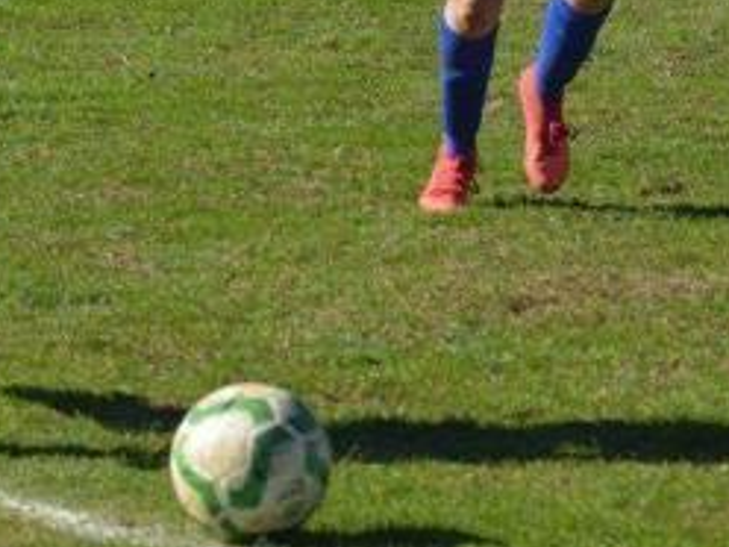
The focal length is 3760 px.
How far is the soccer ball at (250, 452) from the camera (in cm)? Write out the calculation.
Opposite edges: (167, 461), (333, 461)
Physical size: about 28.0 cm
Apparent size = 333 - 167 = 166 px
Distance from the camera = focal length * physical size / apparent size = 3760 * 28.0 / 166 = 634.2 cm
